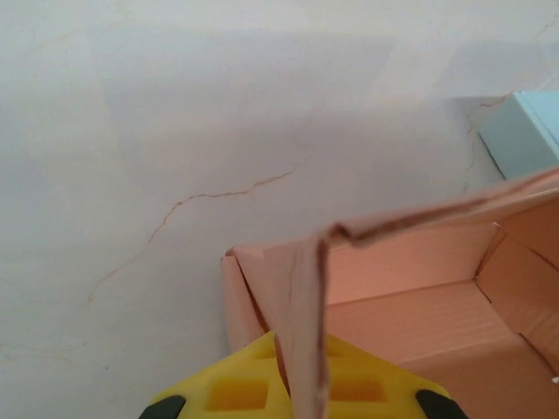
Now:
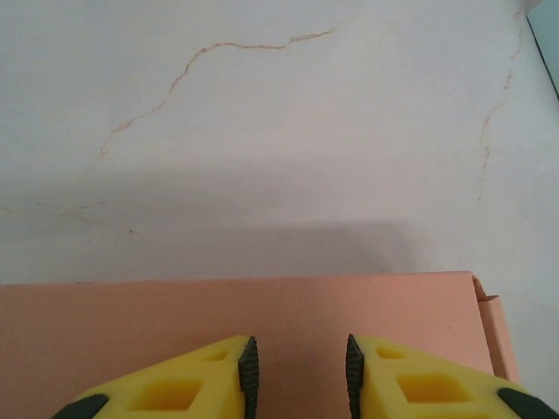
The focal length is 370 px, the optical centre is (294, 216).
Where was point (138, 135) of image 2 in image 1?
[120, 282]
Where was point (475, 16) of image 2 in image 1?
[426, 139]
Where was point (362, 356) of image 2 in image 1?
on the gripper
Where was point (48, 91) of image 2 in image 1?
[52, 252]
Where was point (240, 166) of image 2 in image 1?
[206, 300]
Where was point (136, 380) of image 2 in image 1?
on the gripper
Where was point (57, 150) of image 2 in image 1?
[53, 301]
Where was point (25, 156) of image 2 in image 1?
[28, 308]
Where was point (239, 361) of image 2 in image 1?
on the gripper
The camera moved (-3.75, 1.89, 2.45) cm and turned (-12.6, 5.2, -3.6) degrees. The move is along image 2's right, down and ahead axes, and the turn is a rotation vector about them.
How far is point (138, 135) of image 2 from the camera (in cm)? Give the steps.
Same point in image 1: (120, 282)
Lens distortion: small
Corrected for the turn = (120, 282) rotated by (12.6, -5.2, 3.6) degrees = (78, 189)
Disparity in x = 78 - 138 = -60 px
Pixels from centre = 78 - 294 = -216 px
Depth = (focal length × move right - pixels from centre × move ahead) / disparity = (370 × (-3.75) - (-216) × 2.45) / (-60) = (-1387.5 - (-529.2)) / (-60) = -858.3 / (-60) = 14.3 cm
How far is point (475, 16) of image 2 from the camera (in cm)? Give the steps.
Same point in image 1: (426, 139)
Lens distortion: small
Corrected for the turn = (426, 139) rotated by (12.6, -5.2, 3.6) degrees = (404, 60)
Disparity in x = 404 - 475 = -71 px
Pixels from centre = 404 - 294 = 110 px
Depth = (focal length × move right - pixels from centre × move ahead) / disparity = (370 × (-3.75) - 110 × 2.45) / (-71) = (-1387.5 - 269.5) / (-71) = -1657 / (-71) = 23.3 cm
